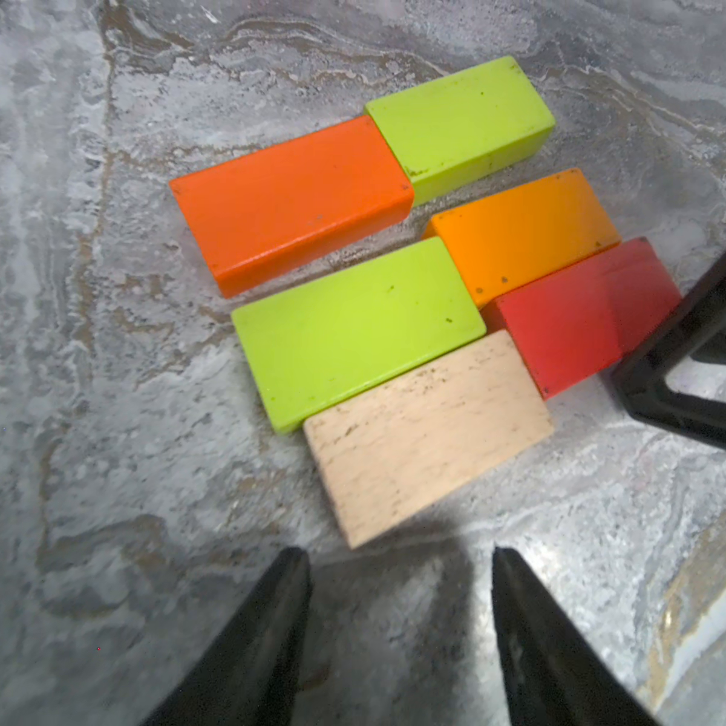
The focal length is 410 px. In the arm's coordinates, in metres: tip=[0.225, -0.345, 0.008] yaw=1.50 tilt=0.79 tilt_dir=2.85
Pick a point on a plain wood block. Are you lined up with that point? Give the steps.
Plain wood block: at (400, 444)
Where the gripper would land if lowered straight down: (401, 572)
Error right in the picture ≈ -0.003 m
Error up in the picture ≈ 0.027 m
Picture right, in the arm's axes = (cos(yaw), sin(yaw)) = (cos(1.50), sin(1.50)) = (0.071, 0.997)
Picture up, in the arm's axes = (-sin(yaw), cos(yaw)) = (-0.997, 0.071)
Move = error right × picture right + error up × picture up = -0.003 × (0.071, 0.997) + 0.027 × (-0.997, 0.071) = (-0.027, -0.001) m
New position = tip + move = (0.225, -0.345) + (-0.027, -0.001) = (0.198, -0.346) m
Distance to move = √((-0.027)² + (-0.001)²) = 0.027 m
Lined up (within 0.02 m)? 0.027 ≥ 0.02, so no
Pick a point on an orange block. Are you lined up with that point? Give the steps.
Orange block: at (274, 207)
Where the gripper would land if lowered straight down: (401, 572)
Error right in the picture ≈ -0.034 m
Error up in the picture ≈ 0.081 m
Picture right, in the arm's axes = (cos(yaw), sin(yaw)) = (cos(1.50), sin(1.50)) = (0.071, 0.997)
Picture up, in the arm's axes = (-sin(yaw), cos(yaw)) = (-0.997, 0.071)
Move = error right × picture right + error up × picture up = -0.034 × (0.071, 0.997) + 0.081 × (-0.997, 0.071) = (-0.083, -0.028) m
New position = tip + move = (0.225, -0.345) + (-0.083, -0.028) = (0.142, -0.373) m
Distance to move = √((-0.083)² + (-0.028)²) = 0.088 m
Lined up (within 0.02 m)? 0.088 ≥ 0.02, so no
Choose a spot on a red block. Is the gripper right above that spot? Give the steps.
Red block: at (577, 319)
Where the gripper would land if lowered straight down: (401, 572)
Error right in the picture ≈ 0.046 m
Error up in the picture ≈ 0.058 m
Picture right, in the arm's axes = (cos(yaw), sin(yaw)) = (cos(1.50), sin(1.50)) = (0.071, 0.997)
Picture up, in the arm's axes = (-sin(yaw), cos(yaw)) = (-0.997, 0.071)
Move = error right × picture right + error up × picture up = 0.046 × (0.071, 0.997) + 0.058 × (-0.997, 0.071) = (-0.055, 0.050) m
New position = tip + move = (0.225, -0.345) + (-0.055, 0.050) = (0.170, -0.295) m
Distance to move = √((-0.055)² + 0.050²) = 0.074 m
Lined up (within 0.02 m)? 0.074 ≥ 0.02, so no
